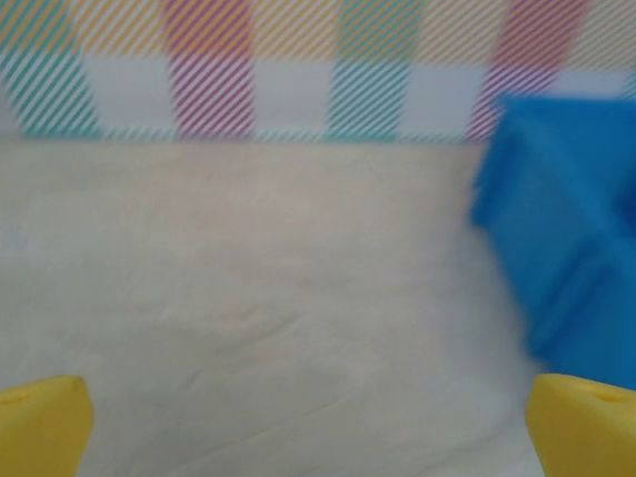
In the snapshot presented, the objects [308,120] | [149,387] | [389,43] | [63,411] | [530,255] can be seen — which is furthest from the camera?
[308,120]

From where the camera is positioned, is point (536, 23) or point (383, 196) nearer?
point (383, 196)

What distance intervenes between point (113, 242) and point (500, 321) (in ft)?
1.00

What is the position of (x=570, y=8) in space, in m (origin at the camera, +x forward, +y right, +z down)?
(0.456, 0.264, -0.240)

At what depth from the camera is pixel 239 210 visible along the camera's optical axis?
0.39 m

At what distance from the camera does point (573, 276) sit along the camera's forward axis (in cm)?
25.6

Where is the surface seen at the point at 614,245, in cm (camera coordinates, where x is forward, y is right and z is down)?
(22.6, 15.2, 0.3)

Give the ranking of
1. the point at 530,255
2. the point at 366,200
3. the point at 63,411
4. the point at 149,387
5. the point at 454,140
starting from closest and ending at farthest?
the point at 63,411 < the point at 149,387 < the point at 530,255 < the point at 366,200 < the point at 454,140

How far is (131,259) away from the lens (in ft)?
1.11

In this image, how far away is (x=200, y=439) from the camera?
0.24 metres

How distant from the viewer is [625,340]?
0.713ft

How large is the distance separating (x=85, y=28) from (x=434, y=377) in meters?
0.45

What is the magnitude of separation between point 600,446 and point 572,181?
227mm

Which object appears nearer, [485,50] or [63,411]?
[63,411]

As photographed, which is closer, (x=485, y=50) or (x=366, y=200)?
(x=366, y=200)

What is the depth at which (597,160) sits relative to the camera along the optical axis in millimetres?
387

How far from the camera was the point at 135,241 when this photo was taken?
1.152ft

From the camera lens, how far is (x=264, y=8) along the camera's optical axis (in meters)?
0.42

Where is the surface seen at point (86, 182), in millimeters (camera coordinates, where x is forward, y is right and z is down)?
(403, -219, -52)

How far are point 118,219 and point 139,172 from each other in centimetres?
7.1

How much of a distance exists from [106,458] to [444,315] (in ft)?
0.77

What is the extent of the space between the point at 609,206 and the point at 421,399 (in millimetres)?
289

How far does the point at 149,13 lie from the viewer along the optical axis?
415 mm
